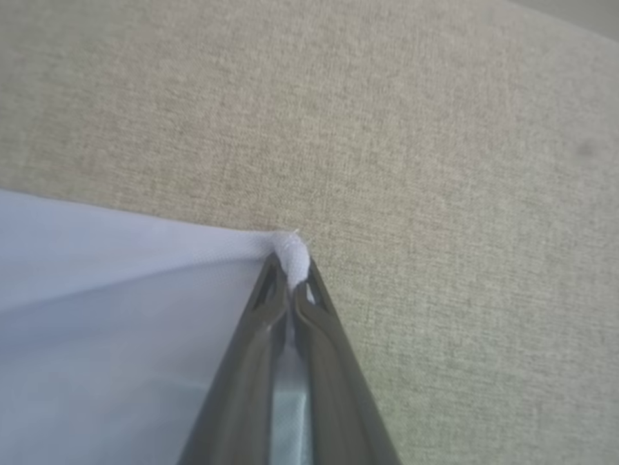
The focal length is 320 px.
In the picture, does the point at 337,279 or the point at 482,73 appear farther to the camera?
the point at 482,73

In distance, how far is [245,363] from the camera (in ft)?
0.205

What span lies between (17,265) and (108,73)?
0.072 metres

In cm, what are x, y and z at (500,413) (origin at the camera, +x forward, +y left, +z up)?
(11.5, -6.5, -6.2)

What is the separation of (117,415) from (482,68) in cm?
19.0

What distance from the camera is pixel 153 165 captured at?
0.337 ft

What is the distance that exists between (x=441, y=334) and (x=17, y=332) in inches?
5.33

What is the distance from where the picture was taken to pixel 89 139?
100 mm

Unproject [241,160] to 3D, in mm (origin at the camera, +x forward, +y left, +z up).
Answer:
(110, 24, 25)

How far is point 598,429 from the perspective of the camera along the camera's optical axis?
123 millimetres

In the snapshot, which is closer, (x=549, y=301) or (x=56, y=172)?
(x=56, y=172)

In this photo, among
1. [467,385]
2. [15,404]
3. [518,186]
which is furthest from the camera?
[518,186]

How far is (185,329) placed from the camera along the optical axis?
0.312ft

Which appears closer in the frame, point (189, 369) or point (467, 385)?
point (189, 369)

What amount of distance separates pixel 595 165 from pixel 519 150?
39mm

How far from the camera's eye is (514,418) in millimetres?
116

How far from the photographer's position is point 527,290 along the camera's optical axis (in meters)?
0.126

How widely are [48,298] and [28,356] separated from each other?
0.058 ft

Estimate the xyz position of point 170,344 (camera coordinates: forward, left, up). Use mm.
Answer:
(93, 42, -34)

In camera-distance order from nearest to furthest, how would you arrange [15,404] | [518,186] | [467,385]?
[15,404] < [467,385] < [518,186]

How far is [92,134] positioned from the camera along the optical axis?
0.328 ft

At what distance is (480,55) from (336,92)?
73 millimetres

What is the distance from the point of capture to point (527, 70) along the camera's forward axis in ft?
0.494
